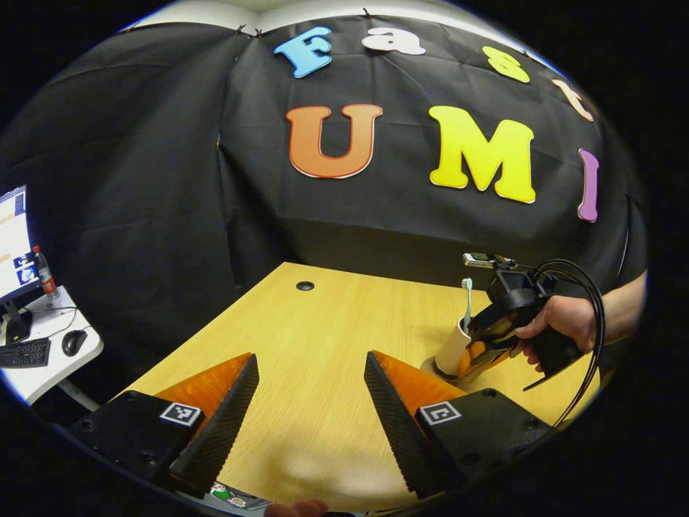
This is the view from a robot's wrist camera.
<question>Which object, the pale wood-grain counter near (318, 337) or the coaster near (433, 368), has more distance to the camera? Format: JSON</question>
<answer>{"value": "pale wood-grain counter"}</answer>
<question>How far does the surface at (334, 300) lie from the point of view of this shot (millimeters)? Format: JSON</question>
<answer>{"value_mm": 571}</answer>
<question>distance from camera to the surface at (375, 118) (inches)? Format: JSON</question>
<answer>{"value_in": 22.3}</answer>
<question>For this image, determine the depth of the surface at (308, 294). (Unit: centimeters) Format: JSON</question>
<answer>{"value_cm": 58.5}</answer>
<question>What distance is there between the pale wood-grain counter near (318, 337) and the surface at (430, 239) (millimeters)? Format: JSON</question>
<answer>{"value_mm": 453}</answer>
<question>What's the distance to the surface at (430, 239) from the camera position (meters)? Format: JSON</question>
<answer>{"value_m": 0.653}</answer>
